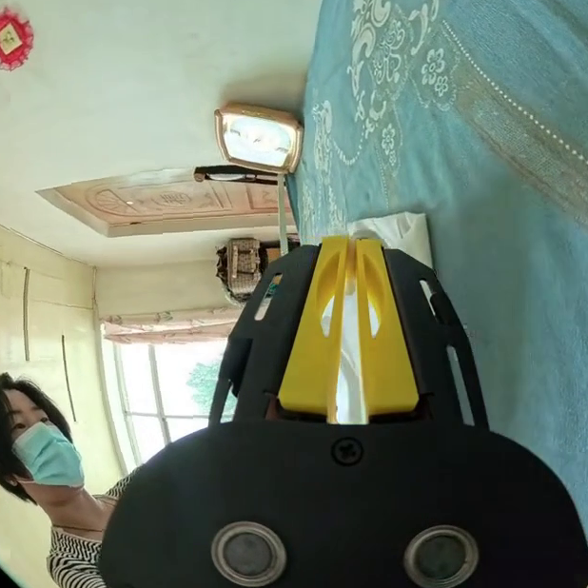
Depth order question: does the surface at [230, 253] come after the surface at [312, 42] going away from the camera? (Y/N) Y
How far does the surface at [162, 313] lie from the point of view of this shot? 10 feet
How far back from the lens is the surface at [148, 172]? 4 feet
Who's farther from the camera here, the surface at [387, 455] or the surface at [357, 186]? The surface at [357, 186]
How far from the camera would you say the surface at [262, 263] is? 8 feet
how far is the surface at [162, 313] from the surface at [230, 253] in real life 4 feet
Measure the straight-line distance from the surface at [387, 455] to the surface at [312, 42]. 3 feet
